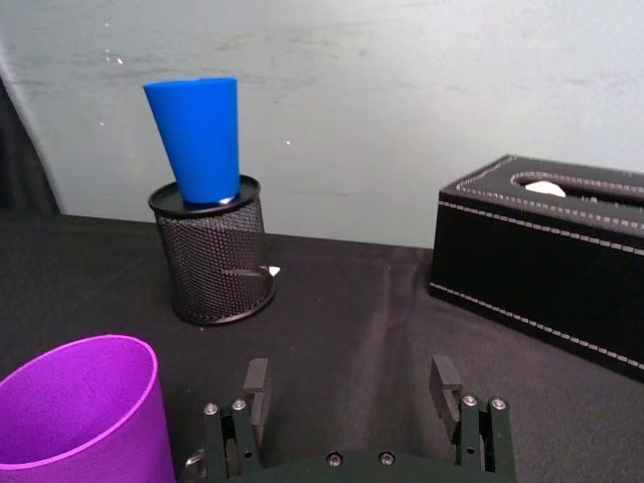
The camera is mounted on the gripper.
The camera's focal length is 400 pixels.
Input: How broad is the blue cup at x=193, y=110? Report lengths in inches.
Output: 1.9 inches
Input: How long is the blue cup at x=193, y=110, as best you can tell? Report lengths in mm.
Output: 84 millimeters
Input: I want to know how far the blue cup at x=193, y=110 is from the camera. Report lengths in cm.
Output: 25.2 centimeters
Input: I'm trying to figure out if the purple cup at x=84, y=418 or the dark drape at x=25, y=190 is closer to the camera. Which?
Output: the purple cup
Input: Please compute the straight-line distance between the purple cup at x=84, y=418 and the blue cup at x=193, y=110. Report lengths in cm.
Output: 18.2 centimeters
